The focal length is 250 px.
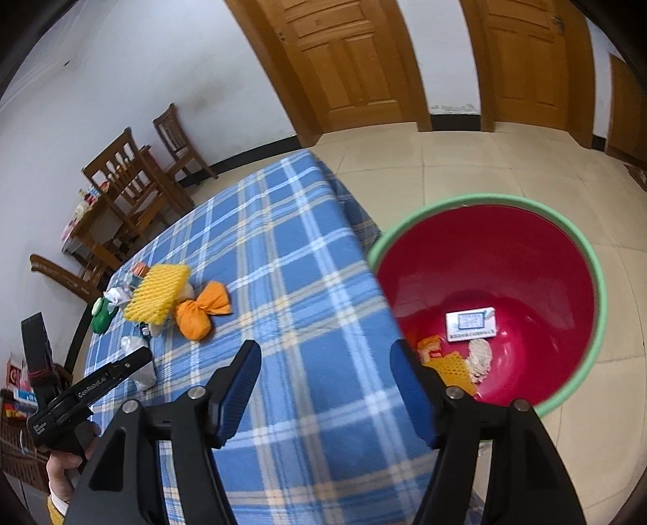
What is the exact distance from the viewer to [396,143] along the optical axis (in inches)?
53.08

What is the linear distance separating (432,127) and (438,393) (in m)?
1.754

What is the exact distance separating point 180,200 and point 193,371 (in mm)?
1739

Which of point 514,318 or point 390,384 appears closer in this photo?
point 390,384

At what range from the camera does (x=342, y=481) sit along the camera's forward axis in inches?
4.42

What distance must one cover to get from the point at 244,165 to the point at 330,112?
915mm

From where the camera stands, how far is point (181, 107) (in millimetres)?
1517

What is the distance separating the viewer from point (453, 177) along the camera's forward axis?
40.02 inches

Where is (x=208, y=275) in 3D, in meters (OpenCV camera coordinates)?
(-0.139, -0.007, 0.276)

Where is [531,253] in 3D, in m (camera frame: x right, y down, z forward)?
(0.250, -0.034, 0.221)

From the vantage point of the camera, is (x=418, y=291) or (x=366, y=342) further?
(x=418, y=291)

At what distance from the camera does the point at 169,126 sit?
1.648 metres

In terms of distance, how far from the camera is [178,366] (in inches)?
8.41

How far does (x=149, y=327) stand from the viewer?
23.2 centimetres

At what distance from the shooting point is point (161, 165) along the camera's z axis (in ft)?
7.030

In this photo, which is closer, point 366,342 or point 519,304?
point 366,342

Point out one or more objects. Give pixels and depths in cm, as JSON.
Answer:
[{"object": "red basin", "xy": [505, 263], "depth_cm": 27.2}]

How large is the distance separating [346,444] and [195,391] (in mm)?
100
